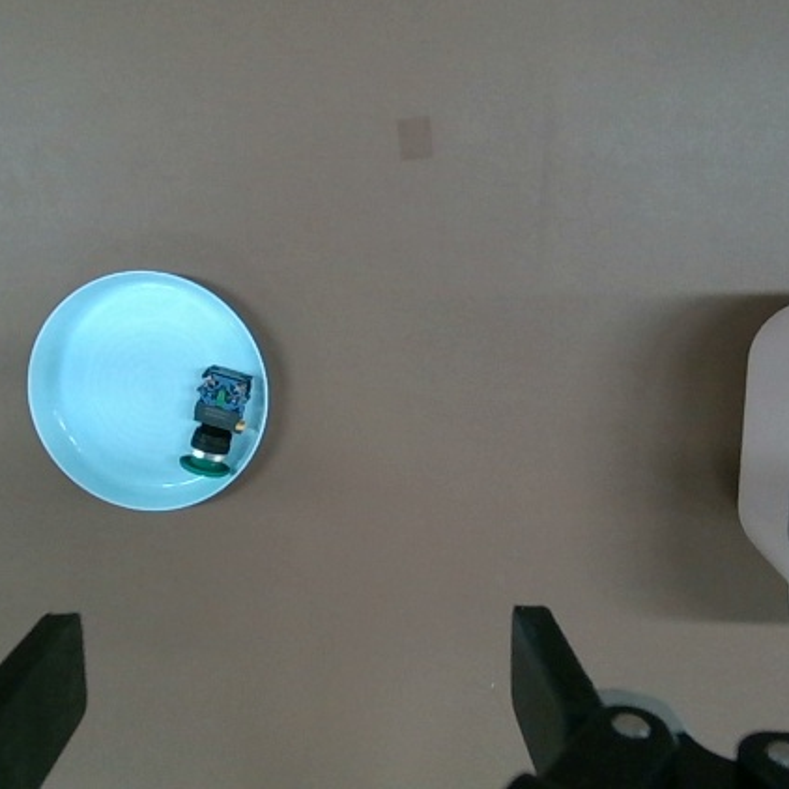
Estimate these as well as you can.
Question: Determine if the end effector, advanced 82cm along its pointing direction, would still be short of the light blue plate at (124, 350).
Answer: no

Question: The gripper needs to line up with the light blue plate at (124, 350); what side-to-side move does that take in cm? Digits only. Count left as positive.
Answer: +16.2

